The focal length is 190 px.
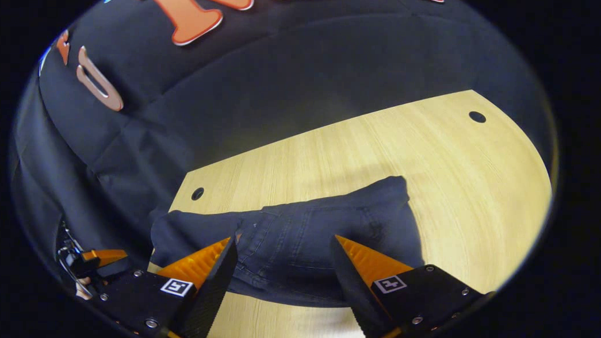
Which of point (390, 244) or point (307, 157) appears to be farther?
point (307, 157)

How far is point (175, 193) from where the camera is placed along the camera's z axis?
564 mm

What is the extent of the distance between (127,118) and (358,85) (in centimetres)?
61.6

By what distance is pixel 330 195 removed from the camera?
33.8cm

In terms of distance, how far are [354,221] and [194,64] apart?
0.428 metres

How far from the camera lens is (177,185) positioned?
554 mm

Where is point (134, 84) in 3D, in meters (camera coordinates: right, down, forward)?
(-0.378, -0.224, 0.250)

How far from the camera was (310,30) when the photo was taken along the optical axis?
251mm

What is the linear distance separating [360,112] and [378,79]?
0.378 ft

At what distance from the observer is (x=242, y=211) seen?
0.361 m

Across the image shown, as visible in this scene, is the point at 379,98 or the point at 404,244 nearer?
the point at 404,244

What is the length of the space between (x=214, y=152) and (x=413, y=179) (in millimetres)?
512

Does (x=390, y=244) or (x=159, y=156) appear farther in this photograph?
(x=159, y=156)

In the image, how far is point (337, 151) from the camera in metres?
0.405

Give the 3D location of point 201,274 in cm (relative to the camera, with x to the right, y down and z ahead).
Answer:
(-5.6, 7.3, 8.1)

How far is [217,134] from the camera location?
0.448 metres

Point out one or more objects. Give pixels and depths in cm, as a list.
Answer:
- light wooden table [427,154]: 30.4 cm

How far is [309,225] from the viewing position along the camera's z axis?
10.50 inches
